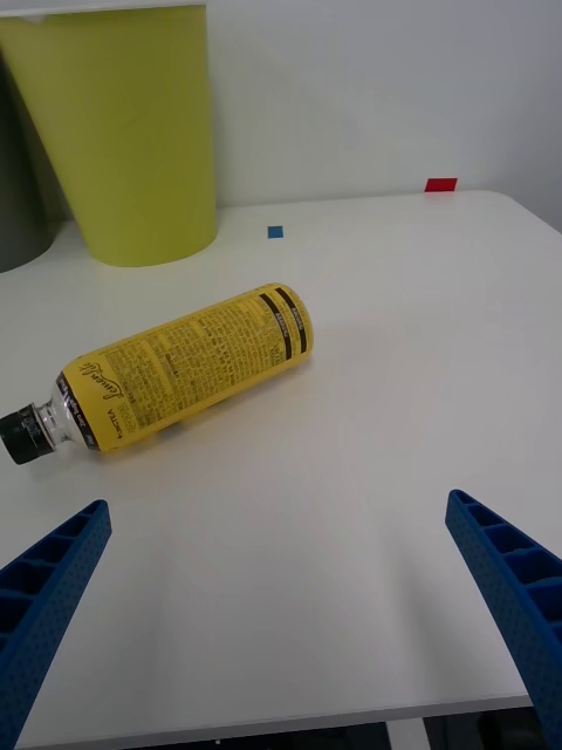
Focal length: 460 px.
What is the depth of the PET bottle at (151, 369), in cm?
29.6
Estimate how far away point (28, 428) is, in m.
0.263
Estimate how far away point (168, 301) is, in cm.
45.2
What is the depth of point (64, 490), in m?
0.278
